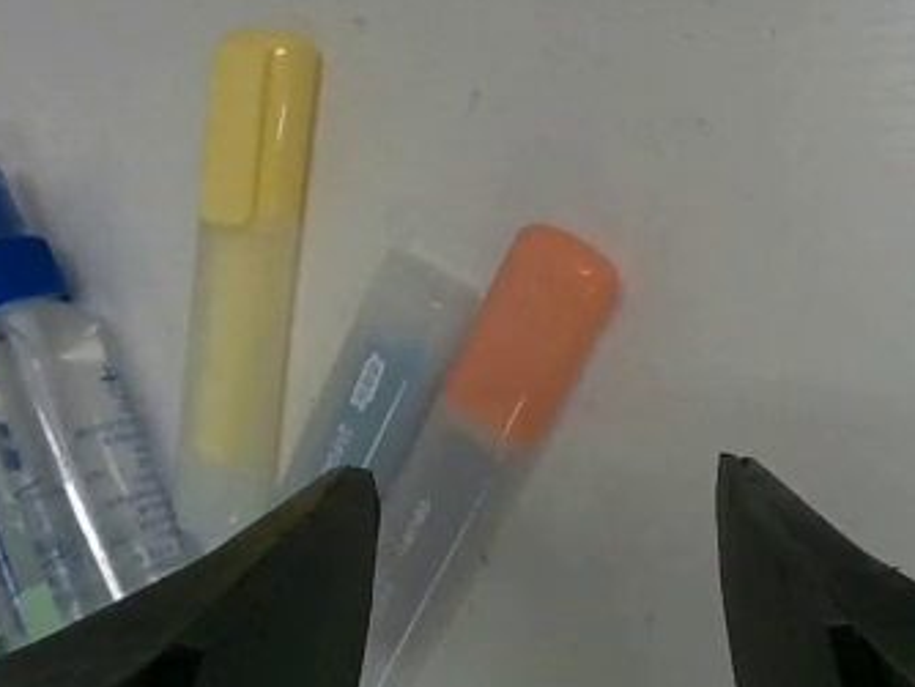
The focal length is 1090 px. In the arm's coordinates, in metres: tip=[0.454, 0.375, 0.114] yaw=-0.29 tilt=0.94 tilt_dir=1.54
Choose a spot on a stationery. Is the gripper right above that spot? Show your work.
Stationery: pixel (245, 269)
Where the gripper would land: (692, 443)
Offset right in the image ≈ -0.100 m
Offset up in the image ≈ 0.039 m
Image right, in the arm's axes = (cos(yaw), sin(yaw)) = (cos(-0.29), sin(-0.29)) = (0.958, -0.286)
Image up, in the arm's axes = (-sin(yaw), cos(yaw)) = (0.286, 0.958)
Move = offset right * image right + offset up * image up = -0.100 * (0.958, -0.286) + 0.039 * (0.286, 0.958) = (-0.085, 0.066) m
Goal = tip + move = (0.454, 0.375) + (-0.085, 0.066) = (0.369, 0.441) m
Length of the move = sqrt((-0.085)^2 + 0.066^2) = 0.108 m
Lined up (within 0.02 m)? 0.108 >= 0.02, so no
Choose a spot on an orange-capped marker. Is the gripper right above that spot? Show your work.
Orange-capped marker: pixel (527, 332)
Where the gripper would land: (692, 443)
Offset right in the image ≈ -0.030 m
Offset up in the image ≈ 0.023 m
Image right, in the arm's axes = (cos(yaw), sin(yaw)) = (cos(-0.29), sin(-0.29)) = (0.958, -0.286)
Image up, in the arm's axes = (-sin(yaw), cos(yaw)) = (0.286, 0.958)
Move = offset right * image right + offset up * image up = -0.030 * (0.958, -0.286) + 0.023 * (0.286, 0.958) = (-0.022, 0.031) m
Goal = tip + move = (0.454, 0.375) + (-0.022, 0.031) = (0.432, 0.406) m
Length of the move = sqrt((-0.022)^2 + 0.031^2) = 0.038 m
Lined up (within 0.02 m)? 0.038 >= 0.02, so no
